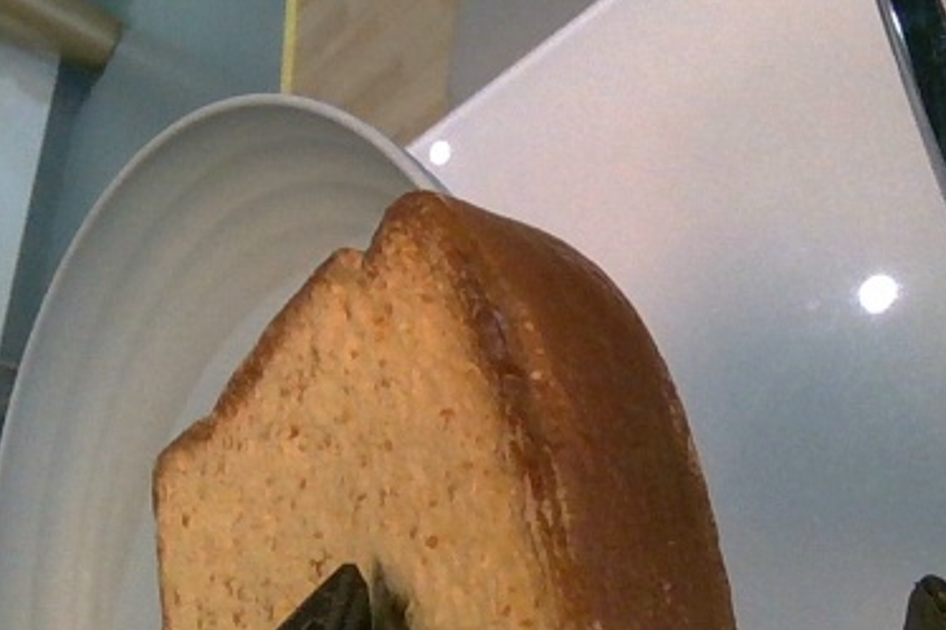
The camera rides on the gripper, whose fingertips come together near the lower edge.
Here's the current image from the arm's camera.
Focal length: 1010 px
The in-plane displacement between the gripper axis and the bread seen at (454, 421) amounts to 17 millimeters left and 18 millimeters up.
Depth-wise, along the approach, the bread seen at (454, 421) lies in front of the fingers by 5 millimeters.
